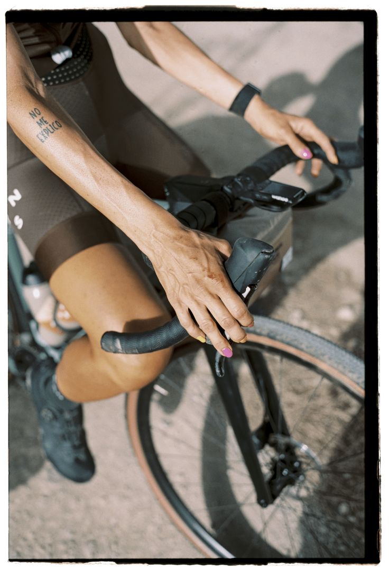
the black fitness tracker watch at (244,99) to the black cycling shoe at (61,426) straight line	74 cm
farther from camera (the black fitness tracker watch at (244,99) vs the black cycling shoe at (61,426))	The black cycling shoe
closer to camera (the spot at (330,276) vs the spot at (213,70))	The spot at (213,70)
distance from camera to the spot at (130,110)	147 cm
distance from the spot at (130,110) to the spot at (330,276)	73 cm
the spot at (204,469) z-depth	173 cm
distance the spot at (204,469) to the spot at (213,70)	82 cm
